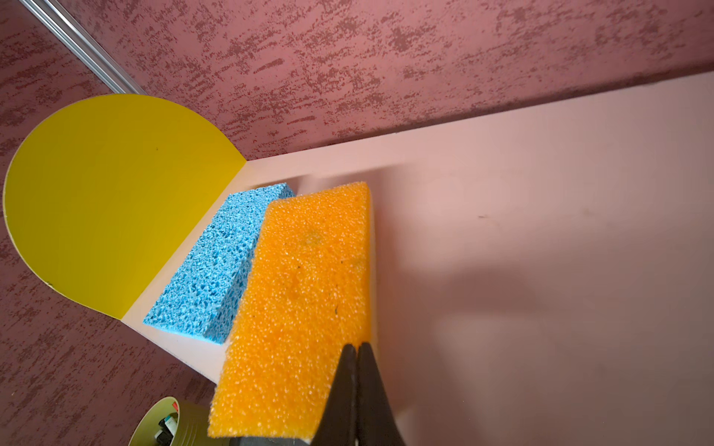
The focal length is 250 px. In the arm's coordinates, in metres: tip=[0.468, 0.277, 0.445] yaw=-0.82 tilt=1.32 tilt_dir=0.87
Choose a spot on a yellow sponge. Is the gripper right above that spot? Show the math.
Yellow sponge: at (306, 312)
Where the gripper would land: (372, 377)
Error right in the picture ≈ -0.018 m
Error up in the picture ≈ 0.020 m
Picture right, in the arm's axes = (cos(yaw), sin(yaw)) = (cos(-0.82), sin(-0.82)) = (0.682, -0.731)
Picture up, in the arm's axes = (-sin(yaw), cos(yaw)) = (0.731, 0.682)
Move = error right × picture right + error up × picture up = -0.018 × (0.682, -0.731) + 0.020 × (0.731, 0.682) = (0.002, 0.027) m
Target = tip + move = (0.468, 0.277) + (0.002, 0.027) = (0.470, 0.304) m
Distance to move = √(0.002² + 0.027²) = 0.027 m
Lined up (within 0.02 m)? 0.027 ≥ 0.02, so no
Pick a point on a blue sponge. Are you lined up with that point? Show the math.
Blue sponge: at (194, 310)
Where the gripper would land: (372, 377)
Error right in the picture ≈ -0.112 m
Error up in the picture ≈ 0.047 m
Picture right, in the arm's axes = (cos(yaw), sin(yaw)) = (cos(-0.82), sin(-0.82)) = (0.682, -0.731)
Picture up, in the arm's axes = (-sin(yaw), cos(yaw)) = (0.731, 0.682)
Move = error right × picture right + error up × picture up = -0.112 × (0.682, -0.731) + 0.047 × (0.731, 0.682) = (-0.042, 0.114) m
Target = tip + move = (0.468, 0.277) + (-0.042, 0.114) = (0.426, 0.391) m
Distance to move = √((-0.042)² + 0.114²) = 0.121 m
Lined up (within 0.02 m)? 0.121 ≥ 0.02, so no
